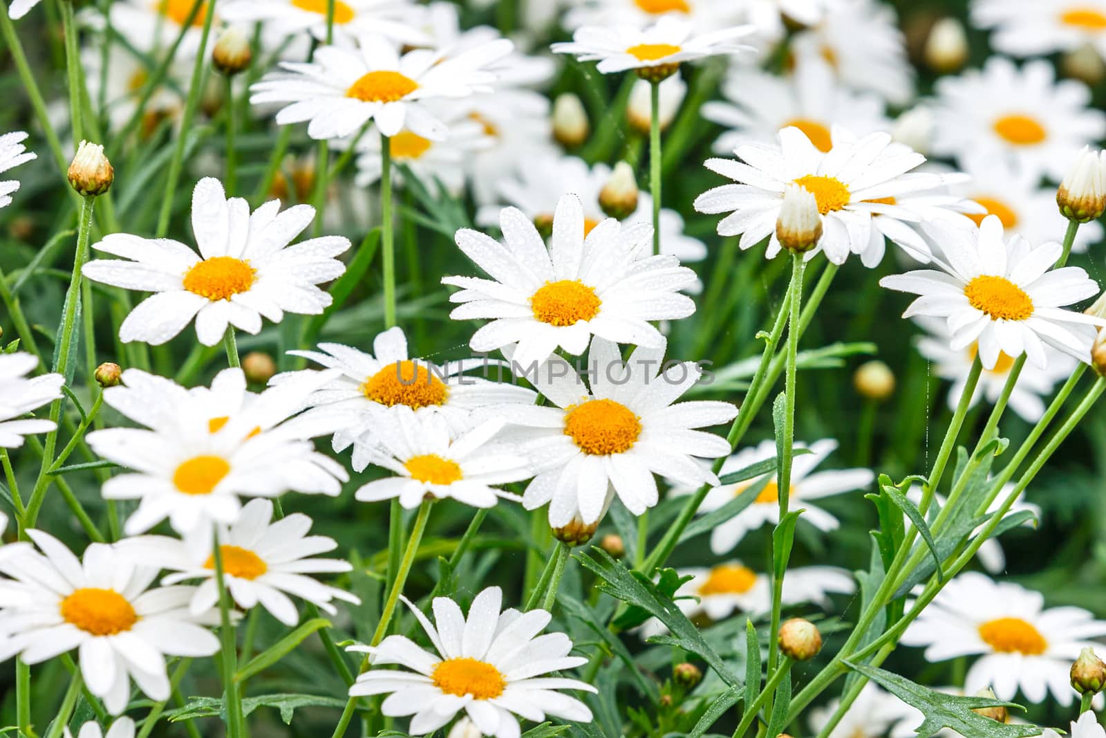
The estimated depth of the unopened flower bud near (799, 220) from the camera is 33.4 cm.
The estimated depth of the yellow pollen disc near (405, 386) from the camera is 35.3 cm.
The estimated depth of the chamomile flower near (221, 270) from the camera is 34.2 cm.
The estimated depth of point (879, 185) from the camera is 36.2 cm.
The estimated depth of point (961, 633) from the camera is 43.5 cm.
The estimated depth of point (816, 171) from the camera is 36.8 cm.
